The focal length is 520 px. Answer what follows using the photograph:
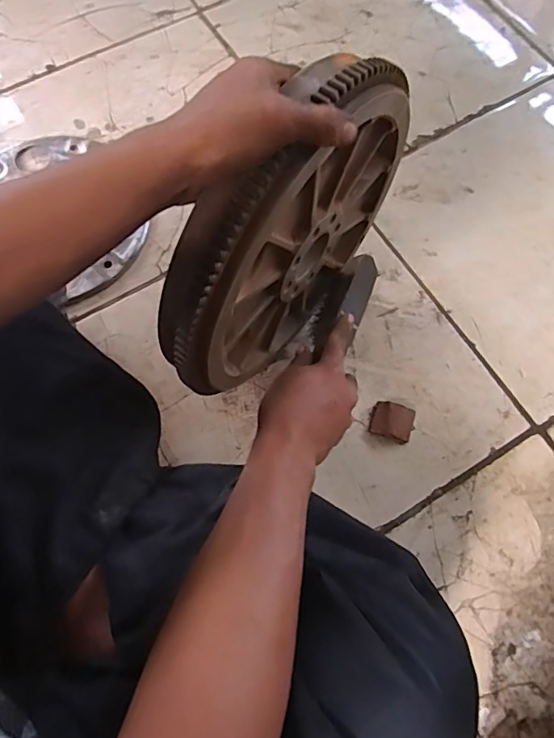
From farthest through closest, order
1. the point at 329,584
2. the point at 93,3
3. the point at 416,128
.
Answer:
the point at 93,3, the point at 416,128, the point at 329,584

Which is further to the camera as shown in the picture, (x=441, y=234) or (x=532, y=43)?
(x=532, y=43)

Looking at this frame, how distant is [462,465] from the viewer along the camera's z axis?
58.0 centimetres

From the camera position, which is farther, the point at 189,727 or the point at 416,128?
the point at 416,128

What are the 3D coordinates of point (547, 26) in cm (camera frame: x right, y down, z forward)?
(42.1, -53.5, 80.4)

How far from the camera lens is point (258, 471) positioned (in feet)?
1.291

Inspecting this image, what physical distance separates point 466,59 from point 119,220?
0.721m

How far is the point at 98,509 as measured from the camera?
0.446 m

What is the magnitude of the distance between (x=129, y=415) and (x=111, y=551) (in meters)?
0.125

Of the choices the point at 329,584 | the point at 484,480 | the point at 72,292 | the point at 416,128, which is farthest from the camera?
the point at 416,128

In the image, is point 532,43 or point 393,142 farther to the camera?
point 532,43

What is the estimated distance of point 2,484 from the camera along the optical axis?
0.419m

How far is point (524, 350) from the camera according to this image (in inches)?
24.53

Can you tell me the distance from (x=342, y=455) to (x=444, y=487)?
11.7cm

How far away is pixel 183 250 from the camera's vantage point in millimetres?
353

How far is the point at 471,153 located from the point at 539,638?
2.003ft

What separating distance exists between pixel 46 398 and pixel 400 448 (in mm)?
374

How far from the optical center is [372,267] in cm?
58.6

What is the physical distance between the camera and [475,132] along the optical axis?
74.2cm

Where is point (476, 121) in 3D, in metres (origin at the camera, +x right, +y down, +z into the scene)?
(0.290, -0.360, 0.749)

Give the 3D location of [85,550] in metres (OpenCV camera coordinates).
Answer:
(-0.161, 0.152, 0.432)

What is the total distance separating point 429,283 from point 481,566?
337mm

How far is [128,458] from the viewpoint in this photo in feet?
1.569
